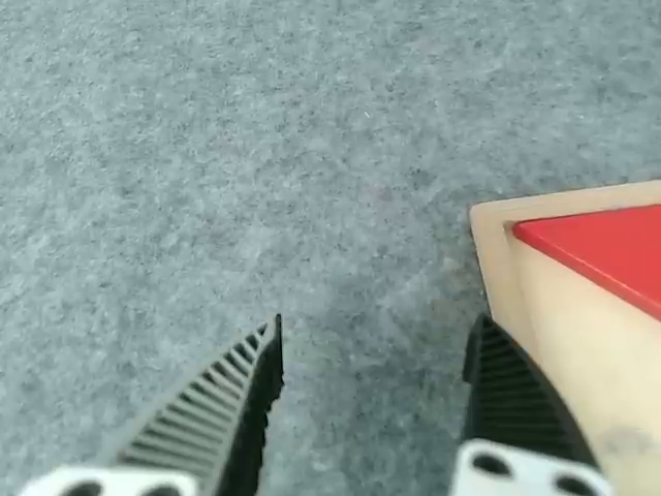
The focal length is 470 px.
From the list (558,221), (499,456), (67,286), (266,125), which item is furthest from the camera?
(266,125)

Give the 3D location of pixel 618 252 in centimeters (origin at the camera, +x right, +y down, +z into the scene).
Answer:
(10.3, 0.2, 16.6)

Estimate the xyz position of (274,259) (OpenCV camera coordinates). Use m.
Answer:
(-0.022, 0.005, 0.192)

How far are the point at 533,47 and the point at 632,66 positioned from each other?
1.70 inches

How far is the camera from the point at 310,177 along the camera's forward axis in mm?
207

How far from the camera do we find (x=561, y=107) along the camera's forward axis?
0.670 ft

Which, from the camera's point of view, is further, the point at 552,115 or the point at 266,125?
the point at 266,125

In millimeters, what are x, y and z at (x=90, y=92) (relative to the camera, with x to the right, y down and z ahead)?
(-126, -82, 247)

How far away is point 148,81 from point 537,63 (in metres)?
0.193

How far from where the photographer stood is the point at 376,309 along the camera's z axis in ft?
0.583

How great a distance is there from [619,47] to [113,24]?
26.4 cm

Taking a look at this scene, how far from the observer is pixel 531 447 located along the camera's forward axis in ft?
0.266

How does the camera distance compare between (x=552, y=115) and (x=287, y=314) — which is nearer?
(x=287, y=314)

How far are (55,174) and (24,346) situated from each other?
0.086m

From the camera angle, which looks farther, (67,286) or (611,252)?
(67,286)

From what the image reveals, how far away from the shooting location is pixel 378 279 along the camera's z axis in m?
0.182

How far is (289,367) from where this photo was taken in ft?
0.566

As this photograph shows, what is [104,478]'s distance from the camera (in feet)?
0.242

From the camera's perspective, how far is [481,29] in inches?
9.03

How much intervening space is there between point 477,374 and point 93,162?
0.204 metres

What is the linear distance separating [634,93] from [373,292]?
0.144 metres

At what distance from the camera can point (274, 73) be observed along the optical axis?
0.237m

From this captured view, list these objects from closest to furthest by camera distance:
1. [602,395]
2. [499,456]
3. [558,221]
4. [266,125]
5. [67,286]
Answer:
[499,456], [602,395], [558,221], [67,286], [266,125]
